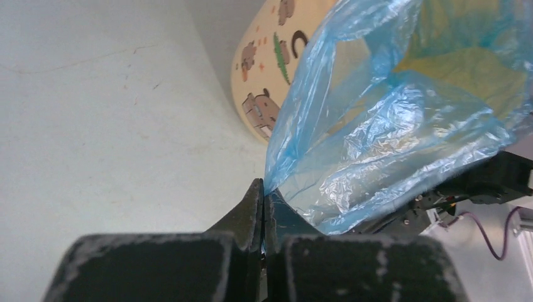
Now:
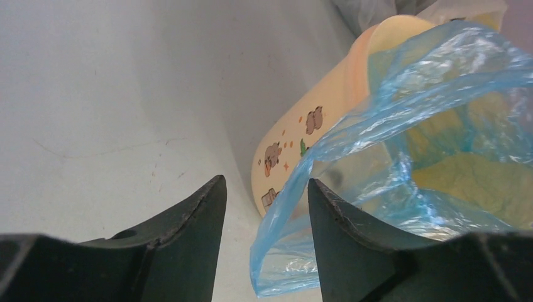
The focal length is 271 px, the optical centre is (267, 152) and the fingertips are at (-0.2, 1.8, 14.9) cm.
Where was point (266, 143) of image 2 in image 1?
[243, 44]
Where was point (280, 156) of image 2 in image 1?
[255, 57]
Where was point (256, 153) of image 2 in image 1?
[234, 57]
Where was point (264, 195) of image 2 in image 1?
[244, 102]
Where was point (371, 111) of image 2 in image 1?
out of view
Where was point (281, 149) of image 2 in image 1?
[255, 48]
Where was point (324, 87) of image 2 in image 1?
out of view
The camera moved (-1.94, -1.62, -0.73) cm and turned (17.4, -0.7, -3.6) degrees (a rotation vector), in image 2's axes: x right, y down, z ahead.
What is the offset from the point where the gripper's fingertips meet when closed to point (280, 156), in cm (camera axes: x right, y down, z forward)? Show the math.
Match in image 1: (255, 57)
Lens distortion: small
Without the rotation = (255, 57) rotated by (-17.4, 0.7, 3.6) degrees = (262, 142)
Disparity in x = 262 - 280 = -18 px
Pixels from centre = 262 - 267 = -5 px
Depth = (focal length * move right - pixels from centre * move ahead) / disparity = (271 * (-1.94) - (-5) * (-0.73)) / (-18) = (-525.74 - 3.65) / (-18) = -529.39 / (-18) = 29.4 cm
Right of the camera = (x - centre x) * depth / focal length = (280 - 267) * 29.4 / 271 = 1.4 cm
Down from the camera = (y - centre y) * depth / focal length = (156 - 152) * 29.4 / 271 = 0.4 cm
Offset = (right, down, depth) - fingertips = (1.4, 0.4, 29.4) - (-0.2, 1.8, 14.9) = (1.6, -1.4, 14.5) cm
Between the fingers? no
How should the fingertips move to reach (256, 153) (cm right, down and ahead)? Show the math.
Match in image 1: (234, 57)
Lens distortion: small
Without the rotation = (234, 57) rotated by (-17.4, 0.7, 3.6) degrees = (242, 141)
Disparity in x = 242 - 256 = -14 px
Pixels from centre = 242 - 267 = -25 px
Depth = (focal length * move right - pixels from centre * move ahead) / disparity = (271 * (-1.94) - (-25) * (-0.73)) / (-14) = (-525.74 - 18.25) / (-14) = -543.99 / (-14) = 38.9 cm
Right of the camera = (x - centre x) * depth / focal length = (256 - 267) * 38.9 / 271 = -1.6 cm
Down from the camera = (y - centre y) * depth / focal length = (153 - 152) * 38.9 / 271 = 0.1 cm
Offset = (right, down, depth) - fingertips = (-1.6, 0.1, 38.9) - (-0.2, 1.8, 14.9) = (-1.4, -1.7, 24.0) cm
Between the fingers? no
